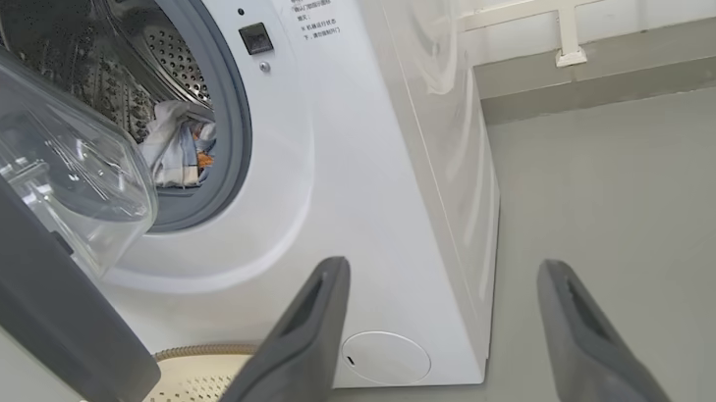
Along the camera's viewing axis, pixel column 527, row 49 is 1074 millimeters out.
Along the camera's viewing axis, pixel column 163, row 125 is 578 millimeters out.
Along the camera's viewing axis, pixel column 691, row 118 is 815 millimeters out.
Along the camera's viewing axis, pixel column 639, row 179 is 731 millimeters out.
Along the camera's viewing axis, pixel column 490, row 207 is 698 millimeters out.
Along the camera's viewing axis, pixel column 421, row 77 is 433 millimeters out.
